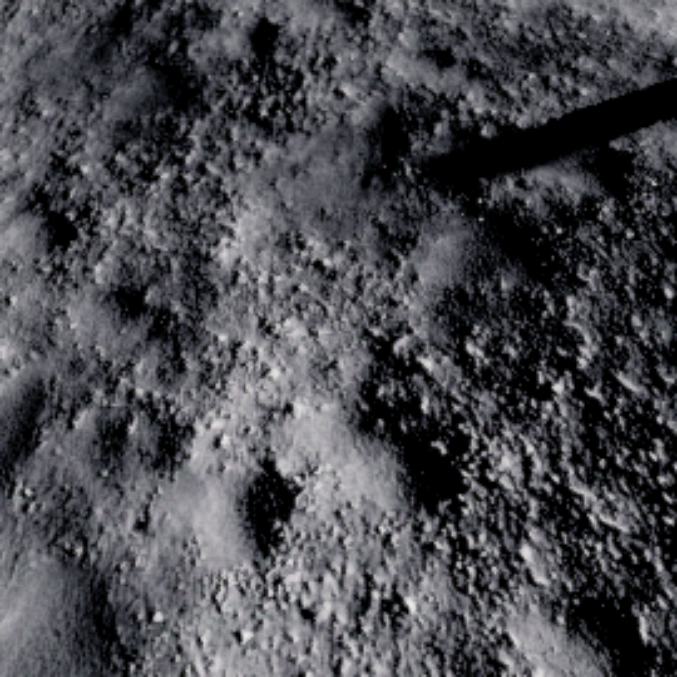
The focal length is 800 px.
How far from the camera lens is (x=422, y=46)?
8316 millimetres

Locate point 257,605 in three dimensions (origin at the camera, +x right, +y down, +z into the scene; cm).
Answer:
(-45, 145, 441)

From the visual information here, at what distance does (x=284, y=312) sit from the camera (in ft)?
19.8

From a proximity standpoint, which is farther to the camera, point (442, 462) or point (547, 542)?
point (442, 462)

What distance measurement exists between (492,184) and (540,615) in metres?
3.74

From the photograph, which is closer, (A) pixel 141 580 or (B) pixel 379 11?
(A) pixel 141 580

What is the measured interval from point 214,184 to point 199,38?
8.46ft

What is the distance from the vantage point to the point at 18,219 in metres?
7.24

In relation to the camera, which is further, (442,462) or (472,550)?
(442,462)

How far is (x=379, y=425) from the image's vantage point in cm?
526

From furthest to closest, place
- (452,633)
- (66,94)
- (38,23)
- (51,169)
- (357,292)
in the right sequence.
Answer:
1. (38,23)
2. (66,94)
3. (51,169)
4. (357,292)
5. (452,633)

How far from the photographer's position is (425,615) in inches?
171

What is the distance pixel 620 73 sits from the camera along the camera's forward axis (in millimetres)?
7578

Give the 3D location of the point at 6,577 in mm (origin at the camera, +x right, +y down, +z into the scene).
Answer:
(-1985, 1423, 4702)

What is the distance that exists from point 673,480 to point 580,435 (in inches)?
22.7

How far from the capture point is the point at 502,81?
7761 millimetres

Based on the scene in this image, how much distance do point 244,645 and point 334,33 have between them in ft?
21.7

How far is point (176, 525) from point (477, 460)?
1884mm

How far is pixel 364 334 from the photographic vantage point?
585cm

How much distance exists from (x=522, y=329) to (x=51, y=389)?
135 inches

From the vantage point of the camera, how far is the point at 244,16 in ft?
29.7

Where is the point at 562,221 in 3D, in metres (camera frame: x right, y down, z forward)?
(1.77, -0.93, 6.47)

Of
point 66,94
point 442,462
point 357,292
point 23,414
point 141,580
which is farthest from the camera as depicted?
point 66,94
